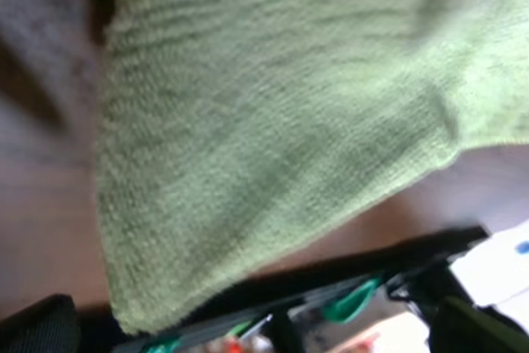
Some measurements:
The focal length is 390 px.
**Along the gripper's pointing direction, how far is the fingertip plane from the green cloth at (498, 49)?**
roughly 0.098m

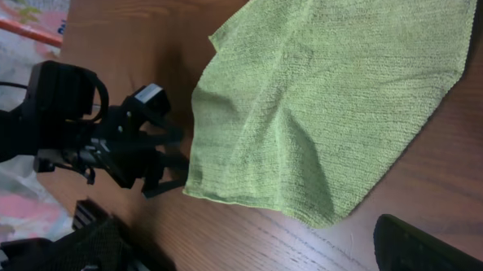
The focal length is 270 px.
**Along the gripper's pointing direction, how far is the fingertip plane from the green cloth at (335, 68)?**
roughly 0.193m

